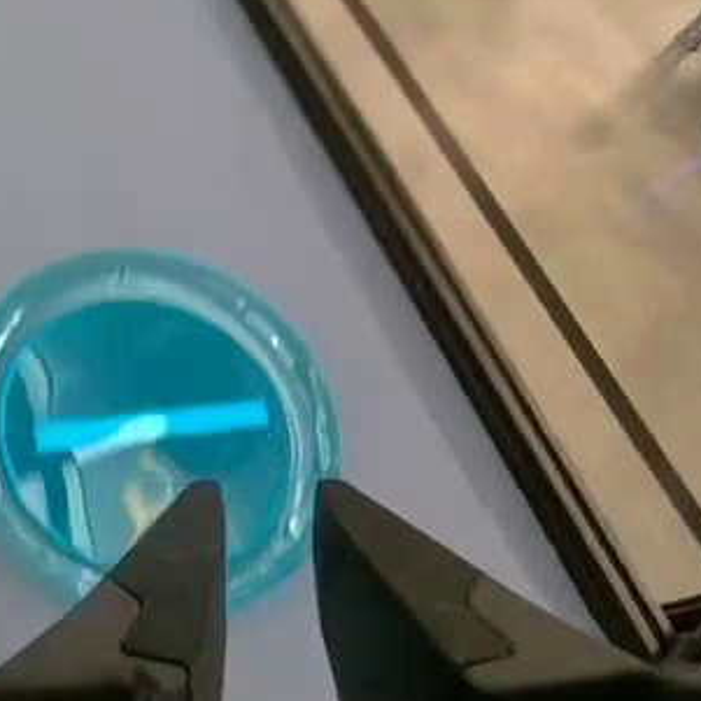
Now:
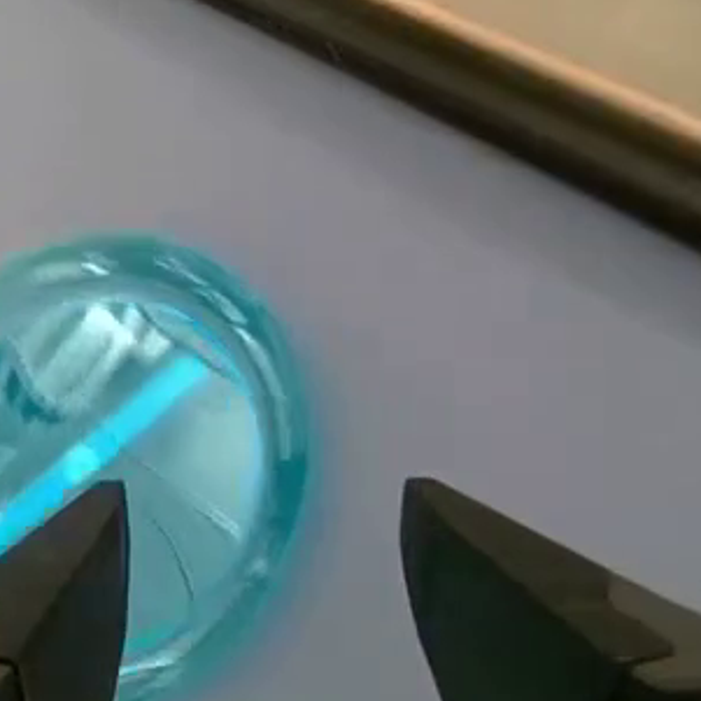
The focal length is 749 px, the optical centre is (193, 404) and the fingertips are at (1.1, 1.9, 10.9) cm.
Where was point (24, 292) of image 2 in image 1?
[151, 283]
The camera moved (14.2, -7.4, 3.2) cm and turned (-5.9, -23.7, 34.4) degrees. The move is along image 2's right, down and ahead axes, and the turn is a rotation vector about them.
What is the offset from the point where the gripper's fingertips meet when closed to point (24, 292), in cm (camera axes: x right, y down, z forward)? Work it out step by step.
Match in image 1: (151, 283)
Lens distortion: small
With the camera's turn undone = (151, 283) rotated by (5.9, 23.7, -34.4) degrees = (364, 152)
Shift in x = 364 − 24 = 340 px
Pixels from centre = 364 − 193 = 171 px
Depth = (focal length × move right − pixels from centre × move ahead) ÷ shift = (749 × 14.2 − 171 × 3.2) ÷ 340 = (10635.8 − 547.2) ÷ 340 = 10088.6 ÷ 340 = 29.7 cm
Right of the camera = (x − centre x) × depth ÷ focal length = (24 − 193) × 29.7 ÷ 749 = -6.7 cm
Down from the camera = (y − centre y) × depth ÷ focal length = (292 − 404) × 29.7 ÷ 749 = -4.4 cm
From the fingertips = (right, down, depth) − fingertips = (-6.7, -4.4, 29.7) − (1.1, 1.9, 10.9) = (-7.8, -6.3, 18.8) cm
Between the fingers? no
